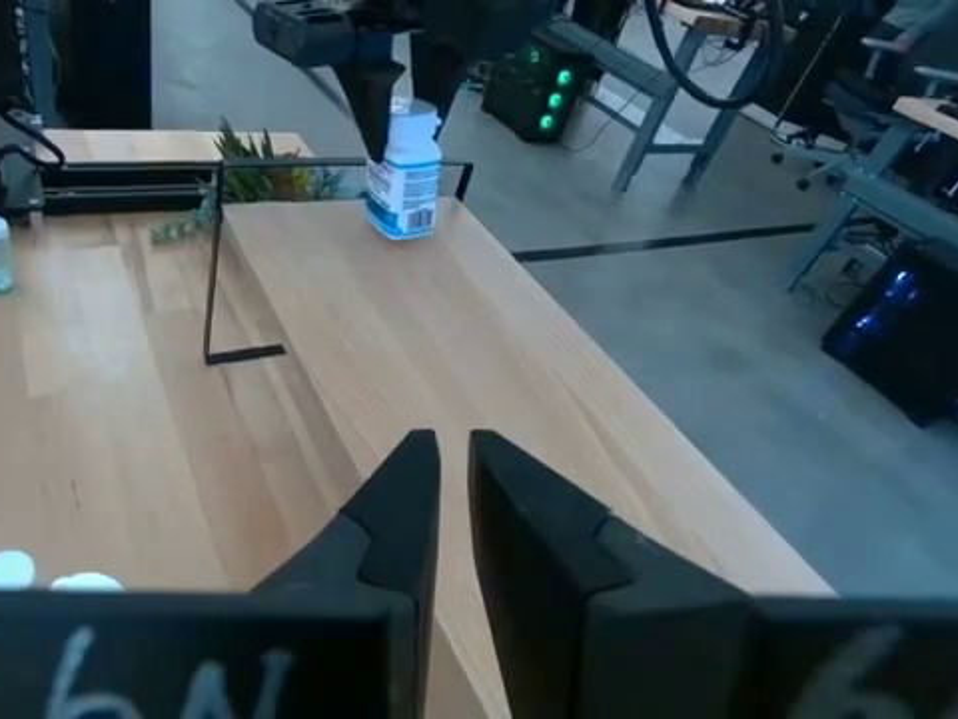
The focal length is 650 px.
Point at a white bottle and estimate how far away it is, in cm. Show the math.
Position in the image: (402, 178)
Edges: (400, 239), (408, 99)
Size in pixels = √((408 - 400)² + (239 - 99)²) = 140 px
Actual size ≈ 9.1 cm
Depth = focal length × actual size / size in pixels = 650 × 9.1 / 140 = 42.2 cm
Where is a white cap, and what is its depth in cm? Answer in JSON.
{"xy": [8, 570], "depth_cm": 31.2}
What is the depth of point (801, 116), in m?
4.207
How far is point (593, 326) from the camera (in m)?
2.330
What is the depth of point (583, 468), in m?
0.329
